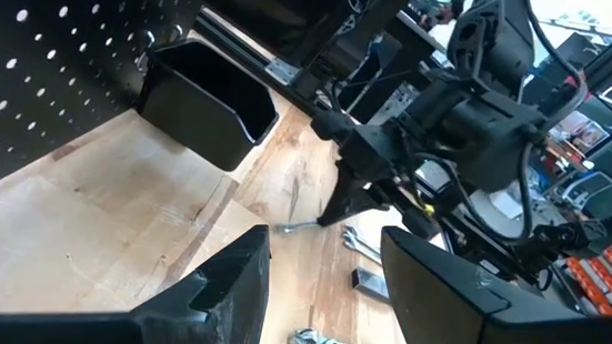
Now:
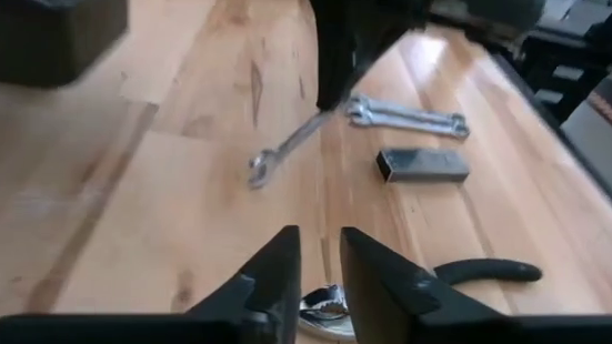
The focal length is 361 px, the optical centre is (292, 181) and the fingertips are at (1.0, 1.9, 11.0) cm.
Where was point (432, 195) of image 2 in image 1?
[375, 307]
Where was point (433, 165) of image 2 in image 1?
[382, 290]
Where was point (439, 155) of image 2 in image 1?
[385, 284]
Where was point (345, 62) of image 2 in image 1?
[342, 209]
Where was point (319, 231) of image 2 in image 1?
[310, 300]
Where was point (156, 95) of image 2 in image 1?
[238, 177]
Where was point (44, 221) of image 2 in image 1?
[176, 229]
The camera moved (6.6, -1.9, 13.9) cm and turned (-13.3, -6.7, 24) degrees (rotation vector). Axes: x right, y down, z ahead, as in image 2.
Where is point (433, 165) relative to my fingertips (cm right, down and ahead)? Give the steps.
In image 1: (382, 290)
Lens distortion: small
Without the rotation = (382, 290) rotated by (13.3, 6.7, -24) degrees = (444, 153)
Shift in y = 153 - 165 = -12 px
Pixels from centre = 153 - 181 = -28 px
Depth = (focal length × move down - pixels from centre × move ahead) / shift = (361 × (-1.9) - (-28) × 13.9) / (-12) = (-685.9 - (-389.2)) / (-12) = -296.7 / (-12) = 24.7 cm
Right of the camera = (x - centre x) × depth / focal length = (433 - 292) × 24.7 / 361 = 9.6 cm
Down from the camera = (y - centre y) × depth / focal length = (165 - 181) × 24.7 / 361 = -1.1 cm
From the fingertips = (right, down, depth) - fingertips = (9.6, -1.1, 24.7) - (1.0, 1.9, 11.0) = (8.6, -3.0, 13.7) cm
Between the fingers? no
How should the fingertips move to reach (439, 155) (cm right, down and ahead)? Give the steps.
In image 1: (385, 284)
Lens distortion: small
Without the rotation = (385, 284) rotated by (13.3, 6.7, -24) degrees = (445, 147)
Shift in y = 147 - 155 = -8 px, too small to triangulate
Depth by eye ≈ 25.3 cm
Right of the camera = (x - centre x) × depth / focal length = (439 - 292) × 25.3 / 361 = 10.3 cm
Down from the camera = (y - centre y) × depth / focal length = (155 - 181) × 25.3 / 361 = -1.8 cm
From the fingertips = (right, down, depth) - fingertips = (10.3, -1.8, 25.3) - (1.0, 1.9, 11.0) = (9.3, -3.7, 14.3) cm
Between the fingers? no
